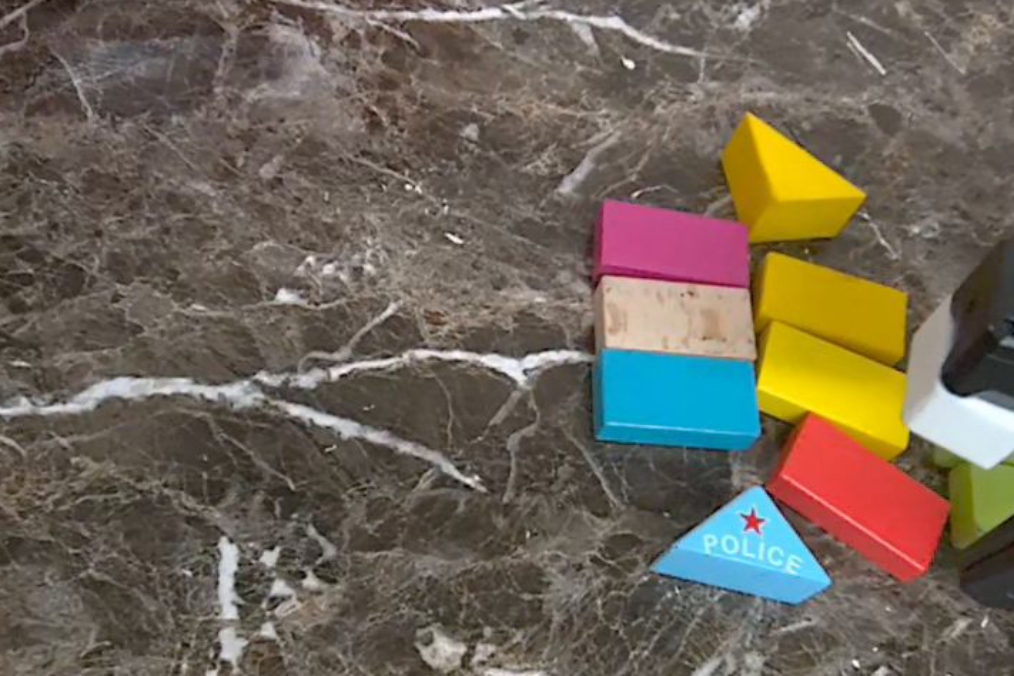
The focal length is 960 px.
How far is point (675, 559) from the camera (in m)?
0.324
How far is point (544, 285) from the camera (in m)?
0.378
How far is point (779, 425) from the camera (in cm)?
37.1
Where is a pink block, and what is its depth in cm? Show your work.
Position in the image: (661, 244)
Opposite edges: (598, 237), (747, 250)
Size in the image = √((747 - 598)² + (250 - 237)²) = 150 px
True size ≈ 6.0 cm
Distance = focal length · true size / size in the image = 960 · 6.0 / 150 = 38.4 cm
